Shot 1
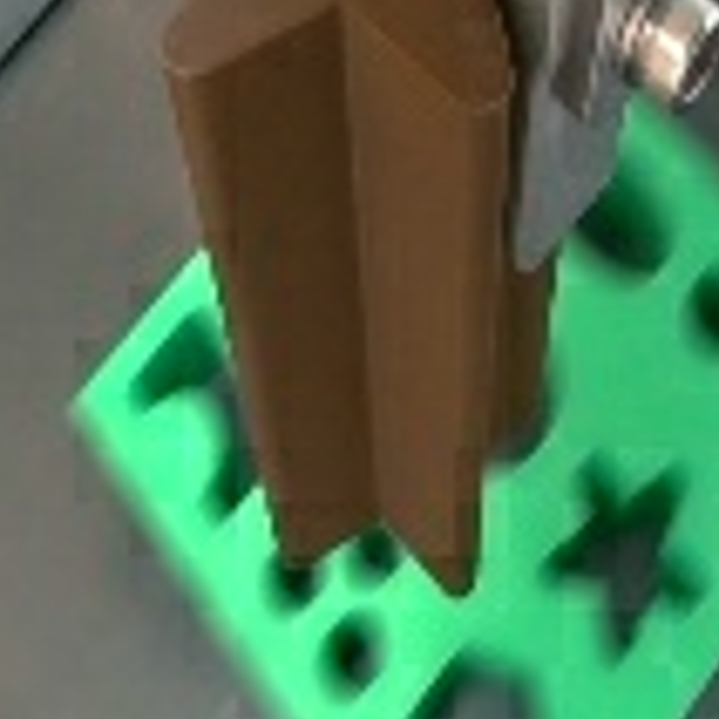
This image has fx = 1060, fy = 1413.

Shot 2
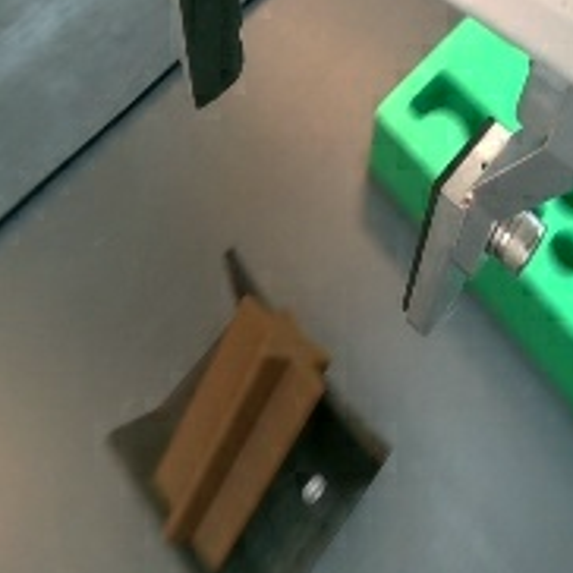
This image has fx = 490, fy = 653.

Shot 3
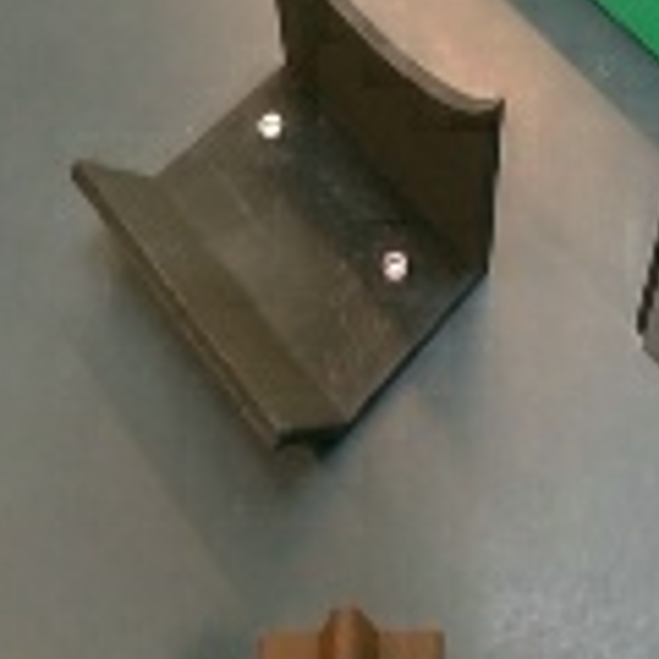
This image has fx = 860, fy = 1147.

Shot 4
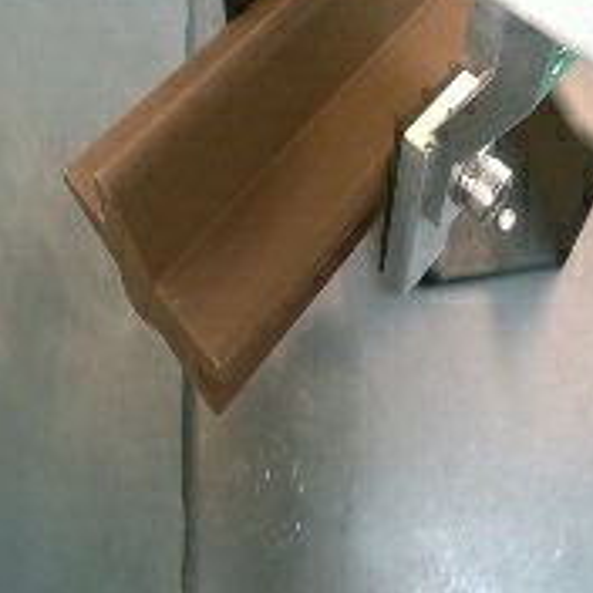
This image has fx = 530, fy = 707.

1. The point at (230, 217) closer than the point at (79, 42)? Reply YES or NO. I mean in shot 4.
YES
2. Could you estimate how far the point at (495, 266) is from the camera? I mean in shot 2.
~31.0 centimetres
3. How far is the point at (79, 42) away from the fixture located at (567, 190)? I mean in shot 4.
~29.1 centimetres
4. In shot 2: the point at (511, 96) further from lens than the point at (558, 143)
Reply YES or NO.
YES
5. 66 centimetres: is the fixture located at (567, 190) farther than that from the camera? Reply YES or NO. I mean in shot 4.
NO
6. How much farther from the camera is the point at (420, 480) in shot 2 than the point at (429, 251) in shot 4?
18.2 centimetres
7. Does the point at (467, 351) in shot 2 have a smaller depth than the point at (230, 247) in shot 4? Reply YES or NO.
NO
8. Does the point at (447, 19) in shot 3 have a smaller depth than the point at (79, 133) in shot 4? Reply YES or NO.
NO
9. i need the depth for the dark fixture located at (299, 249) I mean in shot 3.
~34.2 centimetres
